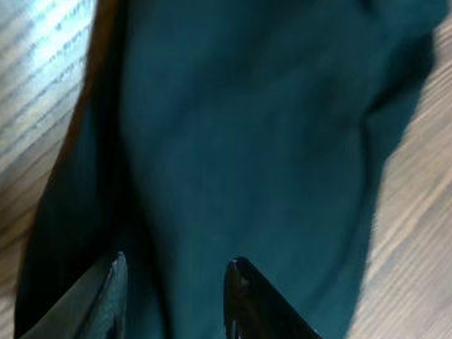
Q1. How far is the gathered black fabric near (259,84) laterally from where the fingertips are?
A1. 4.1 centimeters right

Q2. how far up or down should you move the gripper, in its own frame, to line up on the gathered black fabric near (259,84)?
A2. 0.2 centimeters up

Q3. Given the gripper's current pointing direction, how far ahead of the fingertips is the gathered black fabric near (259,84)?
A3. 12.2 centimeters

